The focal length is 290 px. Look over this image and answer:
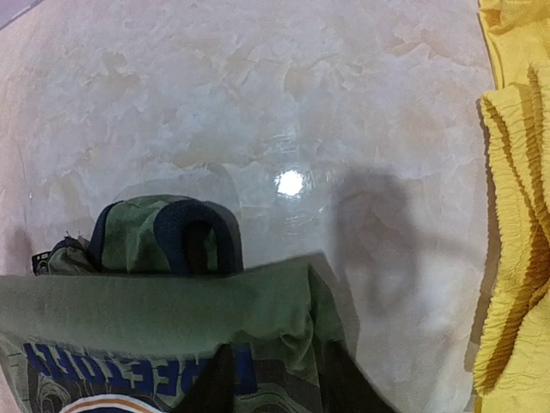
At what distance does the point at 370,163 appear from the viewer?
0.144 meters

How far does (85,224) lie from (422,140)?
0.218 metres

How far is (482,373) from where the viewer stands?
0.369ft

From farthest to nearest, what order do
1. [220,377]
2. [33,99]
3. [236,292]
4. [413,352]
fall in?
[33,99] → [413,352] → [236,292] → [220,377]

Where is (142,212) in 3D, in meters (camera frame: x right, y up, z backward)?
(-0.073, -0.004, -0.148)

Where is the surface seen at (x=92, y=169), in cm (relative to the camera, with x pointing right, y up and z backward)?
(-12.6, 2.4, -17.3)

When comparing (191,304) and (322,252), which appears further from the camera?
(322,252)

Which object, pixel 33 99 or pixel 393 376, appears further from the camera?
pixel 33 99

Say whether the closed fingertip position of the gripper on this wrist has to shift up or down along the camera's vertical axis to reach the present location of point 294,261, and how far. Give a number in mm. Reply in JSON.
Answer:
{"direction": "up", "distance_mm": 24}

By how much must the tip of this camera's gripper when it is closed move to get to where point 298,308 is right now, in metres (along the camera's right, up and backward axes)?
(0.007, 0.012, -0.017)

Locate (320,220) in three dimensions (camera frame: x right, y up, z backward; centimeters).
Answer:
(2.2, -0.8, -14.9)

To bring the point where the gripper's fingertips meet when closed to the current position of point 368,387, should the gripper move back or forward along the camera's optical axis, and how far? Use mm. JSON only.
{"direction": "back", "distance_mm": 30}

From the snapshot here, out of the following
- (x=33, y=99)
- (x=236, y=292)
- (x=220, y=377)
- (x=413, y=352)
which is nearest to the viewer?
(x=220, y=377)

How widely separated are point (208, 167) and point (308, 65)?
7.9 cm

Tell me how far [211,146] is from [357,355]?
14.3 cm

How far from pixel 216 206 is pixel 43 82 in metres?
0.204

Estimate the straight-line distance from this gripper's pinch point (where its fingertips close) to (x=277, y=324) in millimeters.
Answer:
19

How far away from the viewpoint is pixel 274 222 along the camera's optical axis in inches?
6.01

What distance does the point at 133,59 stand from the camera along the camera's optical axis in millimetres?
166

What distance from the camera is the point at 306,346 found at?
11.7 cm

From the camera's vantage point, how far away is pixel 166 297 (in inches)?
4.55

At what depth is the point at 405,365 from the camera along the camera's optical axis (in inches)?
5.58

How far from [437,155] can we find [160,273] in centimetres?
15.5

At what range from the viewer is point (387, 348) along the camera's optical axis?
0.144 metres

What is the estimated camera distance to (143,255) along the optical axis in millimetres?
137

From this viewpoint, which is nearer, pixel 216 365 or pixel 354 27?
pixel 216 365

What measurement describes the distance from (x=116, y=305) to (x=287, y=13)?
18.2 cm
